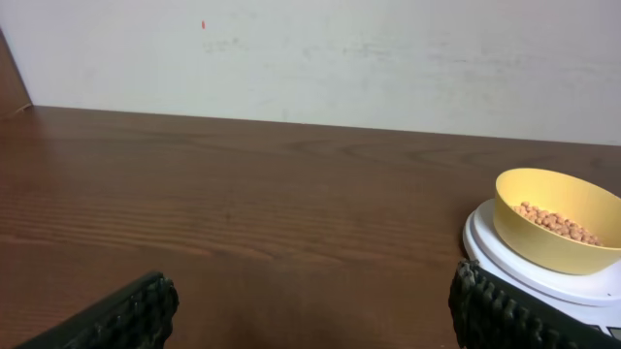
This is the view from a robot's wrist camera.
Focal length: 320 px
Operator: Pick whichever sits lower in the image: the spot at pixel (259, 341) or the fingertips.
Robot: the spot at pixel (259, 341)
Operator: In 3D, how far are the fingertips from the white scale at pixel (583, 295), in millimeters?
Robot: about 286 mm
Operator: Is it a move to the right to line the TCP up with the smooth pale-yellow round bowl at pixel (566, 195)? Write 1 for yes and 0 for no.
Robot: 1
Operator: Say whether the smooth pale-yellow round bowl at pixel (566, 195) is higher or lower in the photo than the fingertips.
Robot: higher
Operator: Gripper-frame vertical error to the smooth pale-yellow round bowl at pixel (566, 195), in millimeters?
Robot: down: 91 mm
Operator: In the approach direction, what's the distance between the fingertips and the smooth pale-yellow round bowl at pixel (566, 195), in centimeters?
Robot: about 21.6 cm
